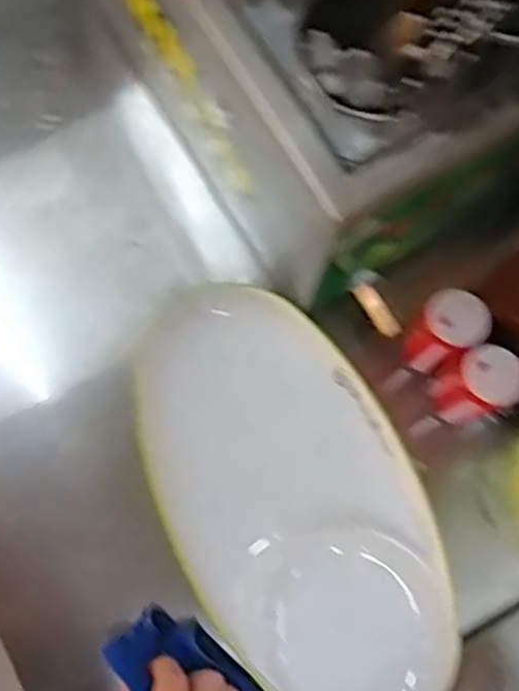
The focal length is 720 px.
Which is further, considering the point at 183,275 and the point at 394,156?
the point at 183,275

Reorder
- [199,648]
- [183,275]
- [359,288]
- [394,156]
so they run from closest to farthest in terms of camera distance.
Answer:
[394,156]
[199,648]
[359,288]
[183,275]

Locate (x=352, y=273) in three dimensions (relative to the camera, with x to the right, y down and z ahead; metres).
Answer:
(0.075, -0.058, 0.593)

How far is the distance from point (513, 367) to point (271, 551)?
0.764ft

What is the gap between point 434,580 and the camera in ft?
1.859

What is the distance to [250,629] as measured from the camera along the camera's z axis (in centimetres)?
55.5

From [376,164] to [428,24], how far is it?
8.2 centimetres

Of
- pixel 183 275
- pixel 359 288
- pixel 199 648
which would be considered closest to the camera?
pixel 199 648

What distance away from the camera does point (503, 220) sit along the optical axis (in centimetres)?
67.9

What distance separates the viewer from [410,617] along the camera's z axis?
0.558m

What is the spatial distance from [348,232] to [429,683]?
34.3 centimetres

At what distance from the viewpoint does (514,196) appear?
0.664m

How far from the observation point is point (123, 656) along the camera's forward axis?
52.9 centimetres

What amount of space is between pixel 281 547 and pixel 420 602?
11.4 cm

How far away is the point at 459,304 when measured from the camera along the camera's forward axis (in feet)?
1.804

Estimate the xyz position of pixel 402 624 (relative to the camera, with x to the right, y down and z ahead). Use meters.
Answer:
(0.110, 0.215, 0.558)

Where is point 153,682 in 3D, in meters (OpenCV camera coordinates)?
(-0.076, 0.242, 0.511)

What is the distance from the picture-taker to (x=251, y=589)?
22.09 inches

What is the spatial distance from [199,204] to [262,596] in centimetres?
35.9

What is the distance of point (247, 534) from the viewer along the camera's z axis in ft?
1.884

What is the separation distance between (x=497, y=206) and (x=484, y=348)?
17.8cm

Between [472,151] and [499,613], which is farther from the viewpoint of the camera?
[499,613]

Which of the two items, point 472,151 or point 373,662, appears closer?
point 472,151
